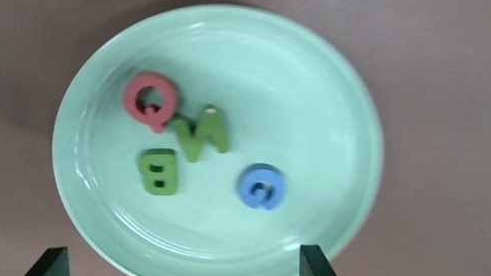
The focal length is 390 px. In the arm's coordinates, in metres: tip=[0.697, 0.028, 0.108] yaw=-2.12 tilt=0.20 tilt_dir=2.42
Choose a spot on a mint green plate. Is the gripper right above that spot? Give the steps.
Mint green plate: at (295, 106)
Going straight down, the gripper lands at: (196, 158)
Offset right in the picture ≈ 0.063 m
Offset up in the picture ≈ 0.034 m
Picture right, in the arm's axes = (cos(yaw), sin(yaw)) = (cos(-2.12), sin(-2.12)) = (-0.522, -0.853)
Picture up, in the arm's axes = (-sin(yaw), cos(yaw)) = (0.853, -0.522)
Move = offset right * picture right + offset up * picture up = 0.063 * (-0.522, -0.853) + 0.034 * (0.853, -0.522) = (-0.004, -0.071) m
Goal = tip + move = (0.697, 0.028) + (-0.004, -0.071) = (0.693, -0.043) m
Distance to move = sqrt((-0.004)^2 + (-0.071)^2) = 0.071 m
Lined up (within 0.02 m)? 0.071 >= 0.02, so no
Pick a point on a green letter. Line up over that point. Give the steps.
Green letter: at (211, 128)
Going straight down, the gripper lands at: (196, 158)
Offset right in the picture ≈ 0.010 m
Offset up in the picture ≈ 0.020 m
Picture right, in the arm's axes = (cos(yaw), sin(yaw)) = (cos(-2.12), sin(-2.12)) = (-0.522, -0.853)
Picture up, in the arm's axes = (-sin(yaw), cos(yaw)) = (0.853, -0.522)
Move = offset right * picture right + offset up * picture up = 0.010 * (-0.522, -0.853) + 0.020 * (0.853, -0.522) = (0.012, -0.019) m
Goal = tip + move = (0.697, 0.028) + (0.012, -0.019) = (0.709, 0.009) m
Distance to move = sqrt(0.012^2 + (-0.019)^2) = 0.022 m
Lined up before moving (within 0.02 m)? 0.022 >= 0.02, so no
